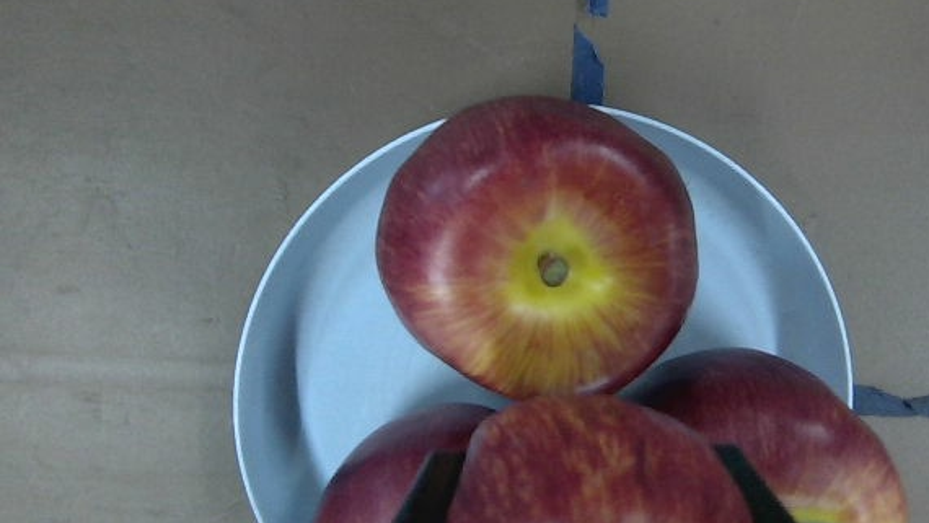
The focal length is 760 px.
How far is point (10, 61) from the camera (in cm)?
22.7
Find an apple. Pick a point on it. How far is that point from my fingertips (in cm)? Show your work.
Where the fingertips would meet: at (581, 488), depth: about 16.0 cm
Apple: at (538, 263), depth: about 16.5 cm
Ahead = object depth - fingertip depth = 16.5 - 16.0 = 0.5 cm
Right of the fingertips: about -0.9 cm
Down from the fingertips: about -4.8 cm
Distance = sqrt(ahead^2 + right^2 + down^2) = sqrt(0.5^2 + (-0.9)^2 + (-4.8)^2) = 4.9 cm
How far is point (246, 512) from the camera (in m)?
0.248
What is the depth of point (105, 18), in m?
0.226
